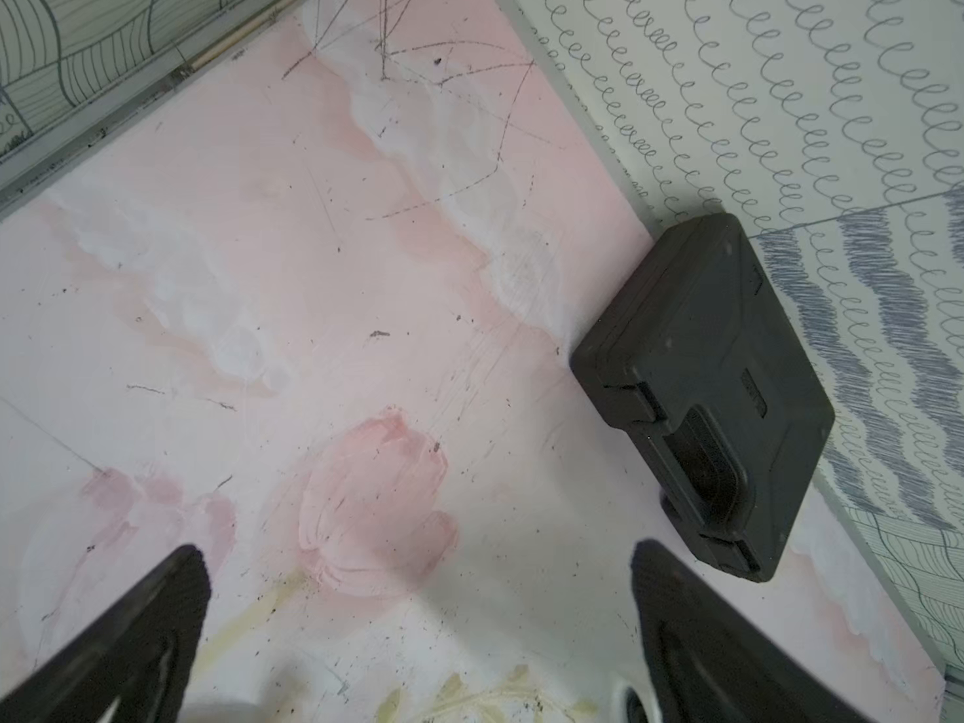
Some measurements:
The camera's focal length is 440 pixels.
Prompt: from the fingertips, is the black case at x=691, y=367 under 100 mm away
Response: no

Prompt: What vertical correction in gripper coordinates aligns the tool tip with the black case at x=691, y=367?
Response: down by 89 mm

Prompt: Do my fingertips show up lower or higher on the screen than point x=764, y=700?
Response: higher

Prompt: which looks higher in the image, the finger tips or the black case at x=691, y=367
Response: the black case at x=691, y=367

